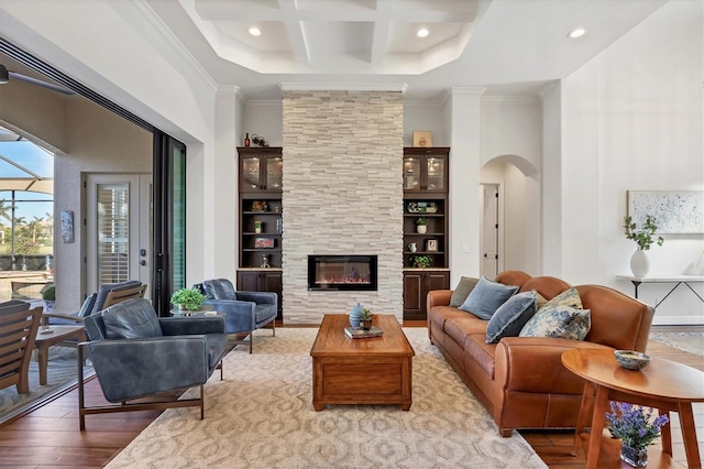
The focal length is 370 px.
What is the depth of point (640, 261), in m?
5.297
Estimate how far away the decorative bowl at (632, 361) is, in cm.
191.5
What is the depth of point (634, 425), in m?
1.913
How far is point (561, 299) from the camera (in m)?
2.762
